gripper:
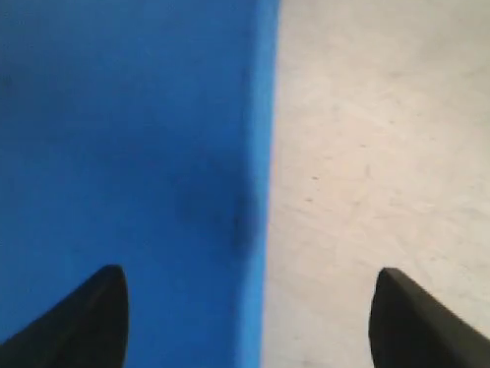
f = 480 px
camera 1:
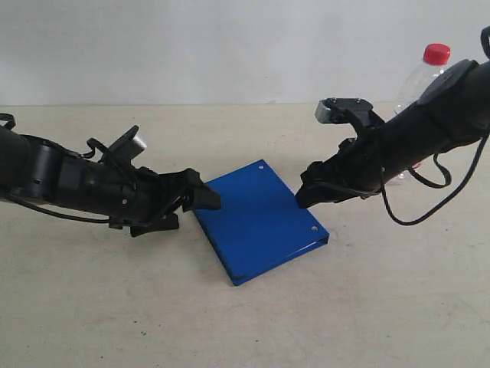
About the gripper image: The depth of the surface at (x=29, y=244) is 19.3 cm.
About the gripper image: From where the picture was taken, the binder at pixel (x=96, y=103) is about 19.2 cm away.
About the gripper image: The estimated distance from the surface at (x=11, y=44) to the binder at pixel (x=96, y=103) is 5.5 cm.
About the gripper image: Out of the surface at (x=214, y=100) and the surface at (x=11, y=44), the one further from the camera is the surface at (x=11, y=44).
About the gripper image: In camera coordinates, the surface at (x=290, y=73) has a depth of 16.8 cm.
